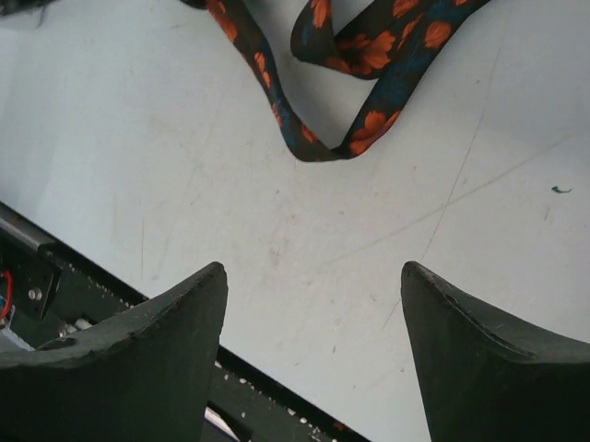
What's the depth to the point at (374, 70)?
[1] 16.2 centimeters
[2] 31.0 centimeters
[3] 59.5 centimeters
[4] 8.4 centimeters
2
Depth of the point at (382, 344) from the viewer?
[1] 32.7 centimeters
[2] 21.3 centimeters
1
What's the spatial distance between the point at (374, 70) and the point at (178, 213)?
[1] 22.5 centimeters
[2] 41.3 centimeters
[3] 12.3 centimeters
1
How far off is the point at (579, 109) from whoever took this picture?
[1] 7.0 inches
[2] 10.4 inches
2
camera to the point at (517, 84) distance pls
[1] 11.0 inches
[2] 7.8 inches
1
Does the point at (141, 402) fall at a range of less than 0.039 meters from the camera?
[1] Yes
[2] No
2
